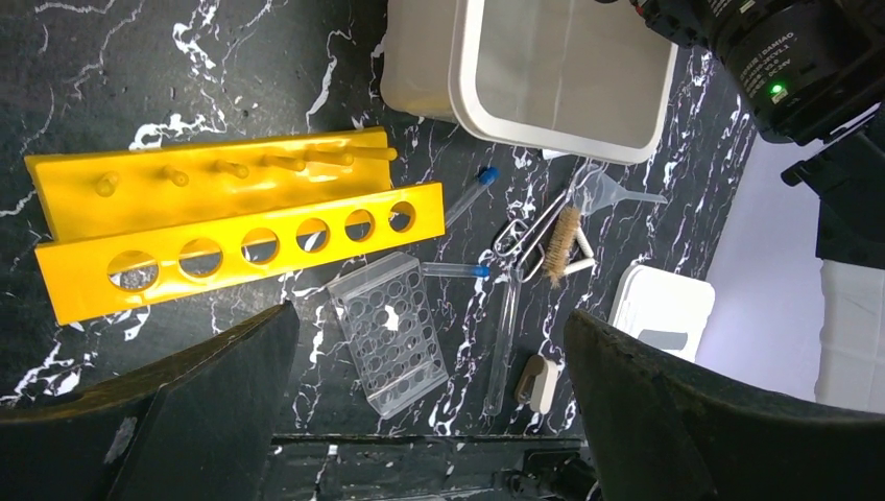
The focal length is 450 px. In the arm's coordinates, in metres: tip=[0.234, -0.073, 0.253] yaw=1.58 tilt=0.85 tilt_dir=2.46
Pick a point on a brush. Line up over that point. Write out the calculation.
Brush: pixel (567, 229)
Going straight down, the gripper lands at: (282, 232)
Gap right in the picture ≈ 0.350 m
Gap up in the picture ≈ -0.050 m
Picture right, in the arm's axes = (cos(yaw), sin(yaw)) = (cos(1.58), sin(1.58)) = (-0.009, 1.000)
Picture up, in the arm's axes = (-sin(yaw), cos(yaw)) = (-1.000, -0.009)
Move = gap right × picture right + gap up × picture up = 0.350 × (-0.009, 1.000) + (-0.050) × (-1.000, -0.009) = (0.047, 0.350) m
Goal = tip + move = (0.234, -0.073) + (0.047, 0.350) = (0.281, 0.277) m
Distance to move = √(0.047² + 0.350²) = 0.353 m
Lined up already (within 0.02 m)? 0.353 ≥ 0.02, so no
